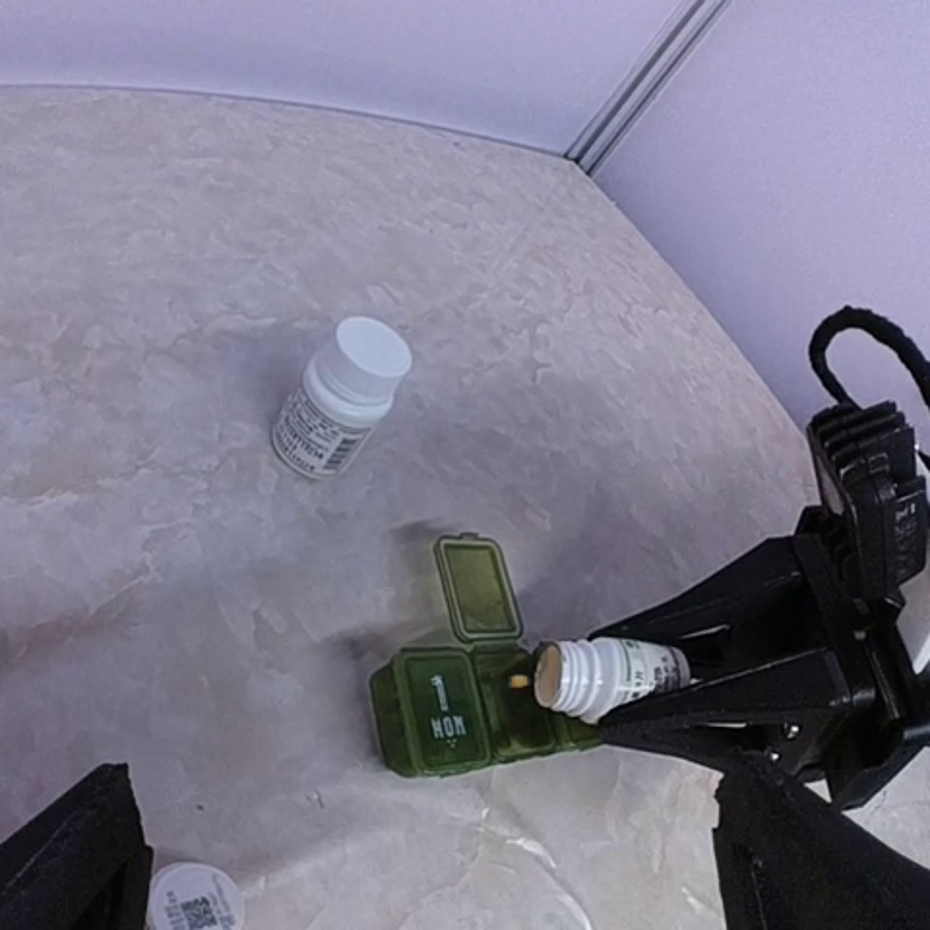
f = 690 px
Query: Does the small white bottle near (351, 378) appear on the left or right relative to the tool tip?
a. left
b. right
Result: a. left
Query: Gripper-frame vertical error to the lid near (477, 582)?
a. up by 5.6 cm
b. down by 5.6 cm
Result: b. down by 5.6 cm
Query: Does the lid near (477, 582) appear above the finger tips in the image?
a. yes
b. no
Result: a. yes
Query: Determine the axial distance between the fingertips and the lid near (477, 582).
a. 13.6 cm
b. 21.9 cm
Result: a. 13.6 cm
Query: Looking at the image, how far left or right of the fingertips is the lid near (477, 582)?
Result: right by 2.0 cm
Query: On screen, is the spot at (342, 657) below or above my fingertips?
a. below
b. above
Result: b. above
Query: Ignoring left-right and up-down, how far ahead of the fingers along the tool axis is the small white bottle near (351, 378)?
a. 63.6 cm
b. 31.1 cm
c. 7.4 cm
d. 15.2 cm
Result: d. 15.2 cm
